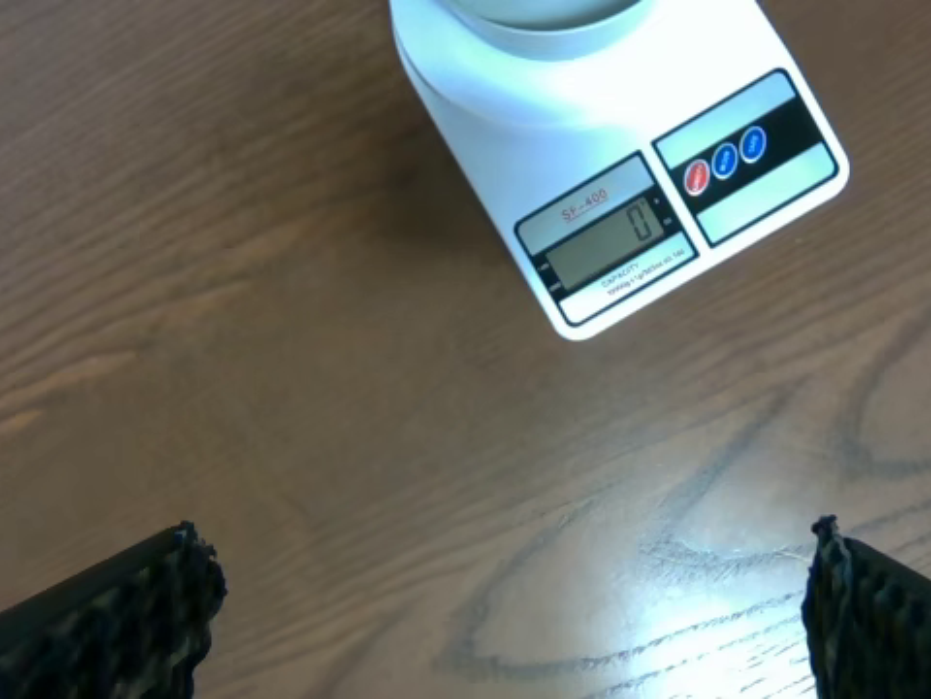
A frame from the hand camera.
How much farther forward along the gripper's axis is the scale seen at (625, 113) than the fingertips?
0.228 meters.
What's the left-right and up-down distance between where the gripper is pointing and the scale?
Right 0.049 meters; up 0.044 meters.
